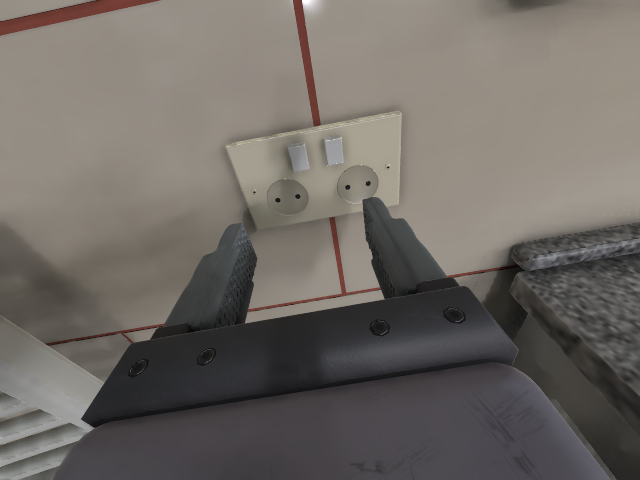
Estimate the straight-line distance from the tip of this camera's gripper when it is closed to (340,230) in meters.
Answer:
0.121

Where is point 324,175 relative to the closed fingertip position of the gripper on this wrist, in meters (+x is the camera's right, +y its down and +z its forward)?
(0.012, -0.052, 0.069)

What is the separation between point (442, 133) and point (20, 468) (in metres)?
0.621

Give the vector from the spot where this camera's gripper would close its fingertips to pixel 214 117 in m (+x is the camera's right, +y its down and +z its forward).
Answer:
(-0.075, -0.091, 0.043)

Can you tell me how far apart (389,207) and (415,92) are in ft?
0.338

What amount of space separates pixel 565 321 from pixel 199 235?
376mm

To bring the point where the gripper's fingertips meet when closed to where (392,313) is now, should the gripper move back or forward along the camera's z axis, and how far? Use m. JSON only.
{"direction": "back", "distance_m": 0.091}

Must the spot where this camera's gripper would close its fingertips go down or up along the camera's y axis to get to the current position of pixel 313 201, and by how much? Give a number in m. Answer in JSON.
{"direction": "up", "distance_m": 0.031}

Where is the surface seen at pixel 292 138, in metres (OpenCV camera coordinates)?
(-0.022, -0.082, 0.202)

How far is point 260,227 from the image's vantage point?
0.820ft

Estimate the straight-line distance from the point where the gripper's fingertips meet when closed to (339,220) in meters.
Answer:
0.114

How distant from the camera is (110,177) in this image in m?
0.218

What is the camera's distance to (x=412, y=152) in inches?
8.86

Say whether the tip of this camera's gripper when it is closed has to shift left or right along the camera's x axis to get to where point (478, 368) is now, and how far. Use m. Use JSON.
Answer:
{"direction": "right", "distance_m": 0.039}

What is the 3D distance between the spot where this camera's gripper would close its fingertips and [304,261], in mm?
144

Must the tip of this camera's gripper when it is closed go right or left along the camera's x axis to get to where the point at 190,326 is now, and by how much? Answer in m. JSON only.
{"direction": "left", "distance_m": 0.036}

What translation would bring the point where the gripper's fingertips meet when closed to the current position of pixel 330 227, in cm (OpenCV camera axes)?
(1.9, -0.8, 11.4)

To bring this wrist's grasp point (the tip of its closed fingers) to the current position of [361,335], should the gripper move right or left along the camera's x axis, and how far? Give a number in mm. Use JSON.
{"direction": "right", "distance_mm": 18}

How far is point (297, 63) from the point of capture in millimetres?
180

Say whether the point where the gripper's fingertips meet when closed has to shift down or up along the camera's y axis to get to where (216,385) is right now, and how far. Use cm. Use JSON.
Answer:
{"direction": "down", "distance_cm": 3.8}
